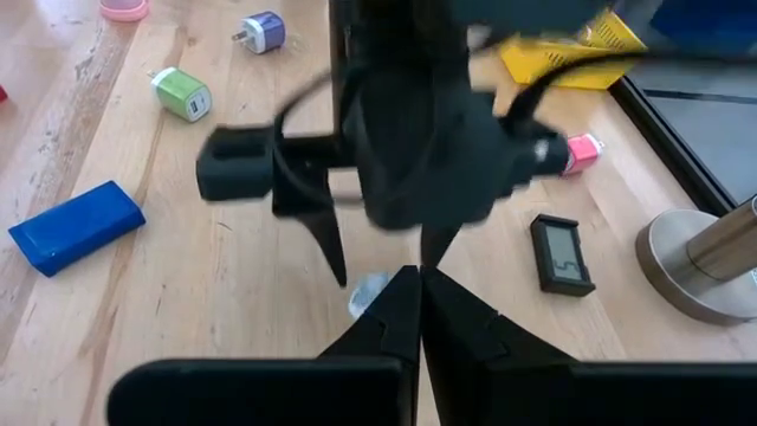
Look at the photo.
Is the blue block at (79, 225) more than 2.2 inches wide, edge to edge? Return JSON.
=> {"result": false}
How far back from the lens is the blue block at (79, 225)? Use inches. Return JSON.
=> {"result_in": 9.2}
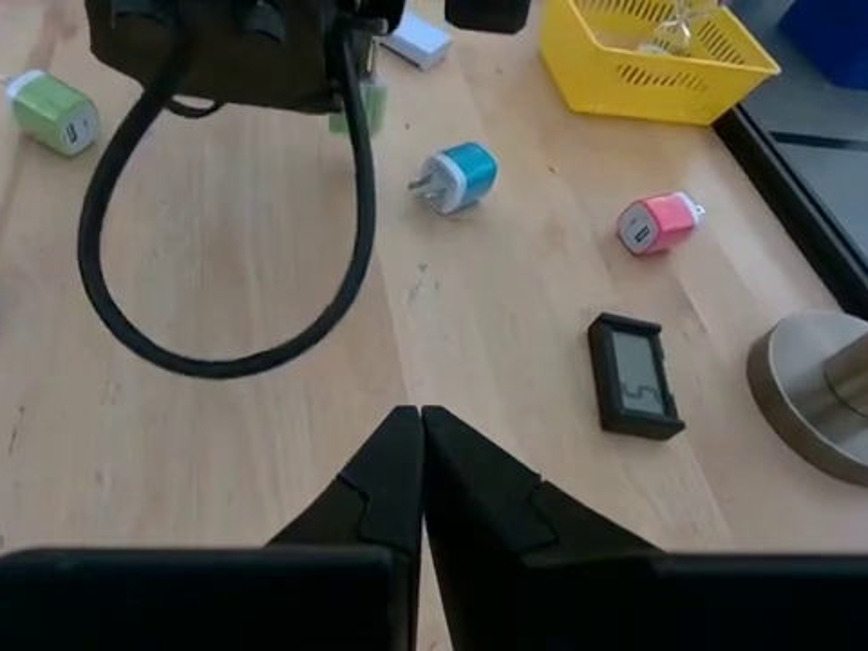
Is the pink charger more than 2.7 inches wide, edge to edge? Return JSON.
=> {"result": false}
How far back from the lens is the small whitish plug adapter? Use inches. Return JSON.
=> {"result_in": 16.9}
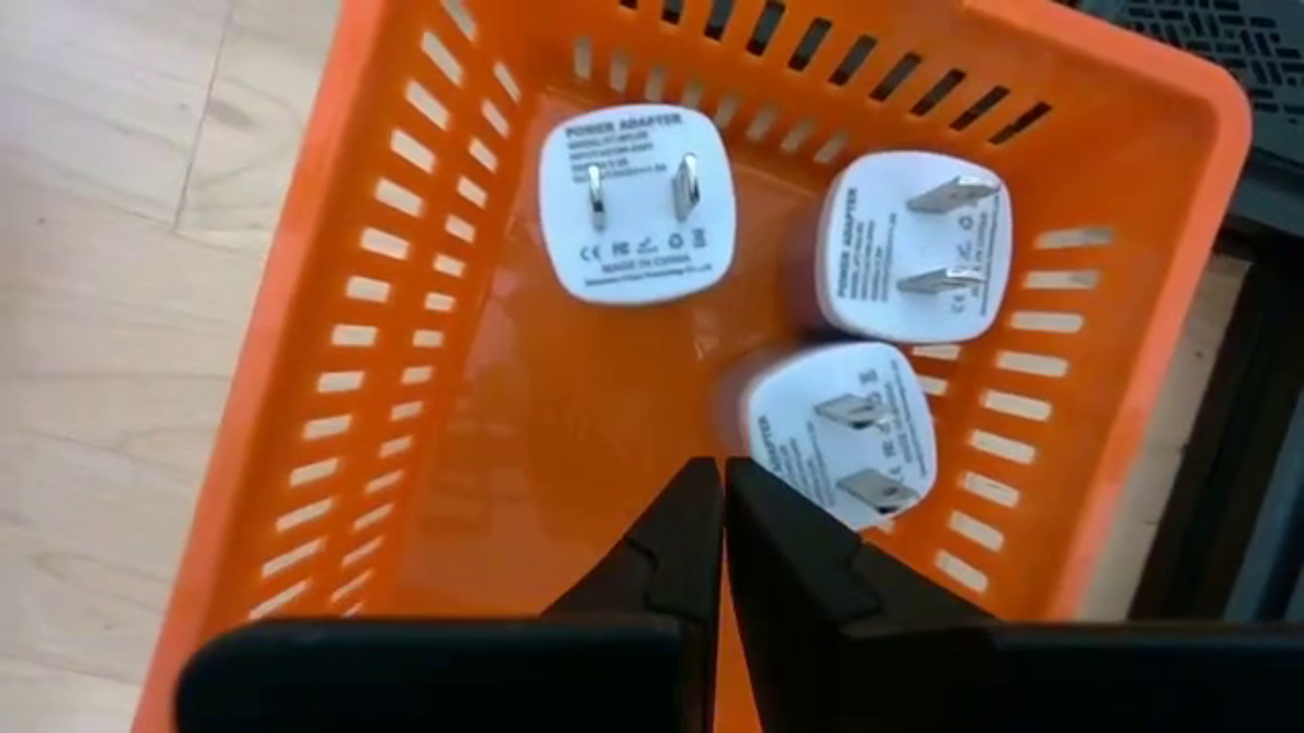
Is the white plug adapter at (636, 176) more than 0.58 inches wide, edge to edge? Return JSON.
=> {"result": true}
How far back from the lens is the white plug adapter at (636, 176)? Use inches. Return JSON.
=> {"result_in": 3.9}
